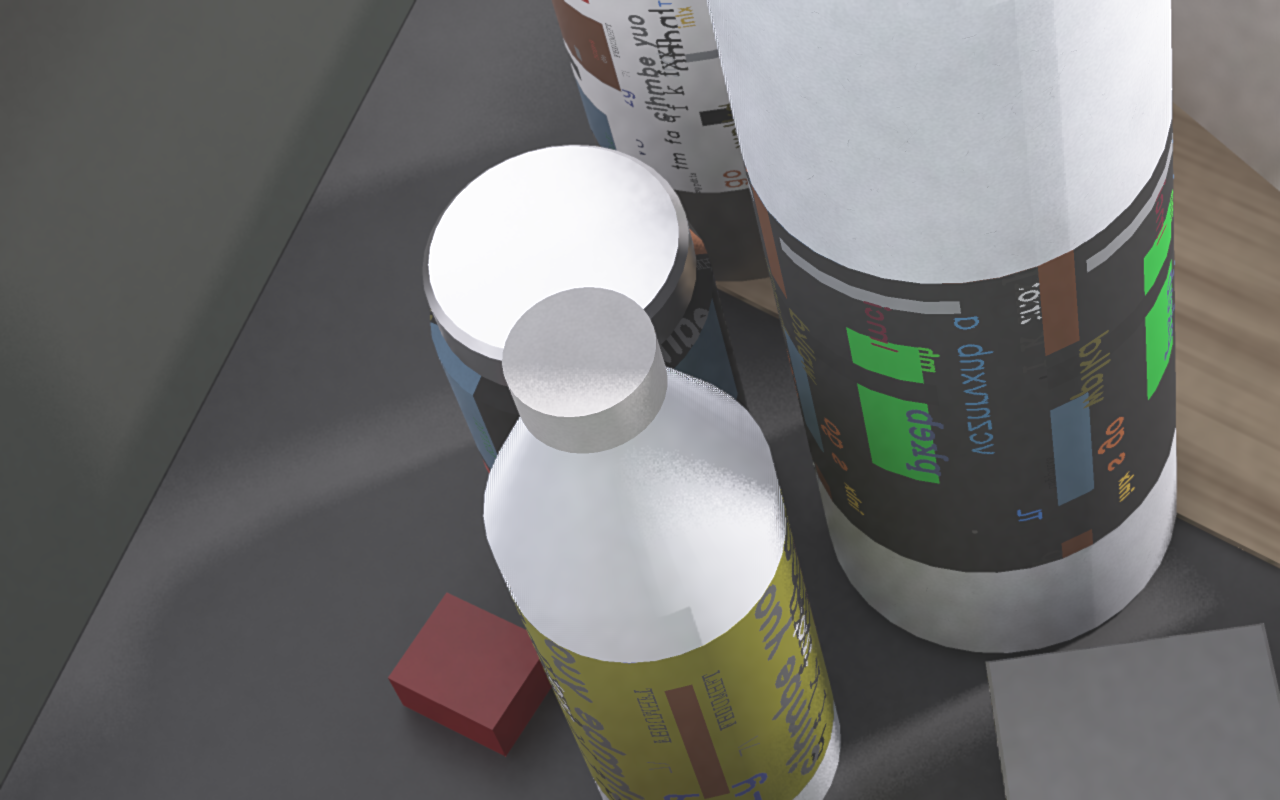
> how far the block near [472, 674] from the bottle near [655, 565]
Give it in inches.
5.5 inches
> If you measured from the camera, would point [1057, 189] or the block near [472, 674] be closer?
point [1057, 189]
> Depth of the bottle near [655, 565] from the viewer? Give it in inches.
20.3 inches
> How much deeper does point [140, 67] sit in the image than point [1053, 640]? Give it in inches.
6.8 inches
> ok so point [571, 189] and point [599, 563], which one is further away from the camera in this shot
point [571, 189]
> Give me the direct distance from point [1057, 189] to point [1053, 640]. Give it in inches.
6.8 inches
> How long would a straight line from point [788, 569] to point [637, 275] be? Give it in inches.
3.1 inches
